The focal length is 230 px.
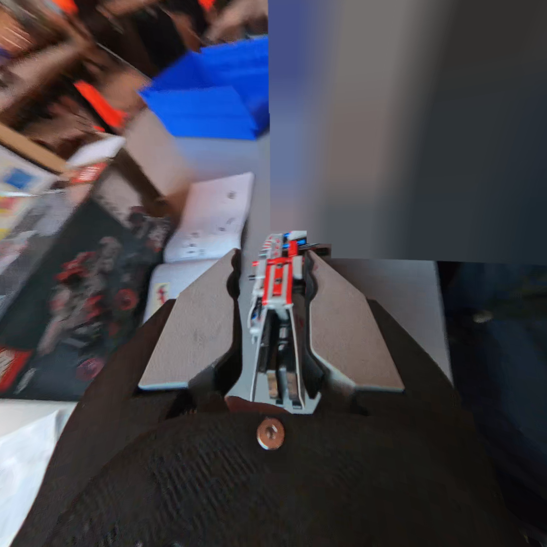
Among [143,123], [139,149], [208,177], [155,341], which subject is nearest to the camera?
[155,341]

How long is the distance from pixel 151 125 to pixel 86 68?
16.461ft

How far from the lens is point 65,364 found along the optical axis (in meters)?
0.232

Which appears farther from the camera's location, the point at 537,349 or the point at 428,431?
the point at 537,349

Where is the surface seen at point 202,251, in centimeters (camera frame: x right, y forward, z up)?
(-10.9, 35.3, 3.4)

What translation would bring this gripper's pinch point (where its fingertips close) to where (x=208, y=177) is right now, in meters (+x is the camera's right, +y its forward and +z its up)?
(-0.131, 0.311, 0.178)

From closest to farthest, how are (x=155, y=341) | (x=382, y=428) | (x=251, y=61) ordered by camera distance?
(x=382, y=428), (x=155, y=341), (x=251, y=61)

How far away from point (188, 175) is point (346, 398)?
528 mm

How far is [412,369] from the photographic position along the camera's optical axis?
0.067m

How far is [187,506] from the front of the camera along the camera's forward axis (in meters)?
0.040

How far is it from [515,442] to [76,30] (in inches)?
218.96

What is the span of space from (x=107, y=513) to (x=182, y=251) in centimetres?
35.1

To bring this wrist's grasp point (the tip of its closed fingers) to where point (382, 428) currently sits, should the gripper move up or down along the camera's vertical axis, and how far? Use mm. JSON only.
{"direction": "down", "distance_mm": 50}

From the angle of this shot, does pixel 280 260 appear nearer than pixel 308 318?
No

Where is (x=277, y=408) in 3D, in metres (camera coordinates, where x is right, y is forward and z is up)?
(0.003, 0.212, -0.125)

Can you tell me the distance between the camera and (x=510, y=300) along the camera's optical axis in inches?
9.26

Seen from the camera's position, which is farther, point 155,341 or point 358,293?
point 358,293

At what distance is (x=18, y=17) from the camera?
3.163 meters

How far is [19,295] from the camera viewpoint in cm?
20.0

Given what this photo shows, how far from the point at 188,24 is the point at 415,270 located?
158.98 inches

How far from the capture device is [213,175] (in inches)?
18.26

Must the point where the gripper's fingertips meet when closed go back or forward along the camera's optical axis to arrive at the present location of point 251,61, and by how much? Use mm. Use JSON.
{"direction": "forward", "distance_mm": 388}

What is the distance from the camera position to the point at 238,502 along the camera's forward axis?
0.134 ft

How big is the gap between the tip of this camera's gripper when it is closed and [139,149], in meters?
0.660

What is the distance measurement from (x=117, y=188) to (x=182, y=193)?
0.568 ft

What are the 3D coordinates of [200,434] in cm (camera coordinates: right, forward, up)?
(-1.6, 4.9, -3.5)

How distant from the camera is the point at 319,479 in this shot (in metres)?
0.043
